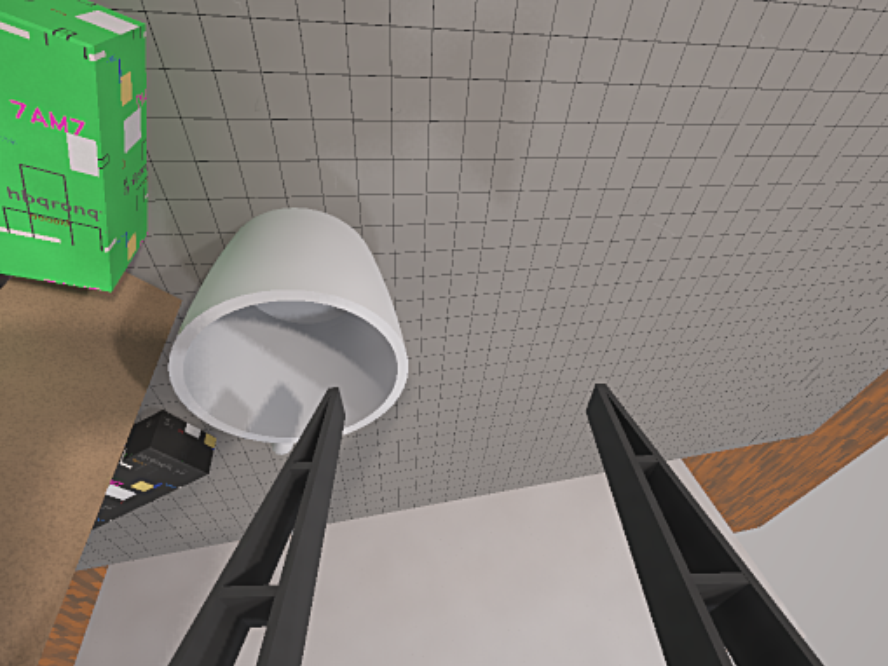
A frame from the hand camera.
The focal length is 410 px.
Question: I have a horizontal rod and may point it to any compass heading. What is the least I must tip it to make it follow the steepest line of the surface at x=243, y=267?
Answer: Approximately 86°

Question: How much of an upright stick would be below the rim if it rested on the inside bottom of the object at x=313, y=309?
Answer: Approximately 7 centimeters

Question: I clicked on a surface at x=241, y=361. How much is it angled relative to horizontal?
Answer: Approximately 85°

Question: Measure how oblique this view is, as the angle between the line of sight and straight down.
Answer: Approximately 44°

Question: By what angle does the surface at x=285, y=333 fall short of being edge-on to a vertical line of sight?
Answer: Approximately 9°

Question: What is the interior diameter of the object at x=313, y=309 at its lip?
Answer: Approximately 8 centimeters

